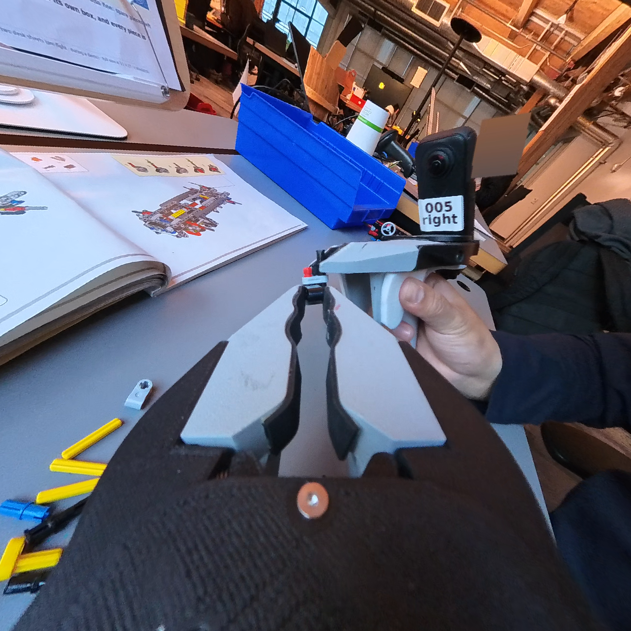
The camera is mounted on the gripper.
What's the distance to the white sheet at (x=78, y=30) from the camera position? Use mm. Just the number. 240
Estimate the real-world distance between the white sheet at (x=78, y=30) and the surface at (x=74, y=287). Use mm. Just the number. 279
Let me know the depth of the white cup at (x=368, y=130). Use mm. Just the number. 630
How much further from the camera does the surface at (x=618, y=306) appear to be than the surface at (x=262, y=390)? Use mm. Just the number. 797
